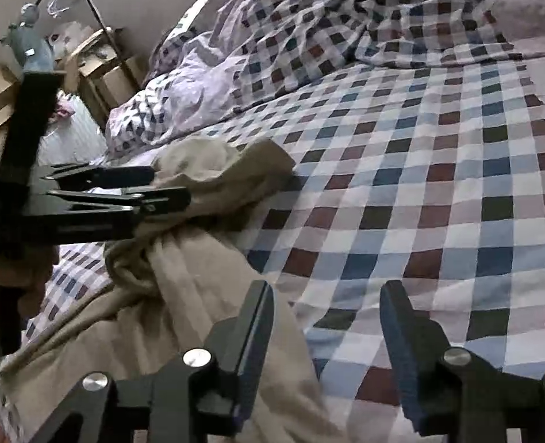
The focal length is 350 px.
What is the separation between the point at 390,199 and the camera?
0.285 meters

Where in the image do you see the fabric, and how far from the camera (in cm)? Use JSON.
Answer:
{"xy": [196, 260], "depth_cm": 27.7}

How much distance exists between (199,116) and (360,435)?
68.8 centimetres

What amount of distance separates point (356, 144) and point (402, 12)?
336 millimetres

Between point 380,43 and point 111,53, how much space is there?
4.817 ft

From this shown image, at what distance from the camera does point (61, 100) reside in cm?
132.2

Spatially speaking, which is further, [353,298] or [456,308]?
[353,298]

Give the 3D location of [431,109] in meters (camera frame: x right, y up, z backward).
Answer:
(0.177, 0.127, -0.356)

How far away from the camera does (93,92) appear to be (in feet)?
4.834

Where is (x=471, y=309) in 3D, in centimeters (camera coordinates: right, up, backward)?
(11.6, -5.4, -18.2)

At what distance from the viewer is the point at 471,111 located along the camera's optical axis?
316mm

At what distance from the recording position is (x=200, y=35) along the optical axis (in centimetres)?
85.7

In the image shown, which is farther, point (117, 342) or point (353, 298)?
point (117, 342)

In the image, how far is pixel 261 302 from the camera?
10.5cm

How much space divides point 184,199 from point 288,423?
0.583 ft

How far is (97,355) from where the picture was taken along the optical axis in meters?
0.279

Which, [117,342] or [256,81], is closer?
[117,342]

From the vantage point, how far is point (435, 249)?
22.7 centimetres
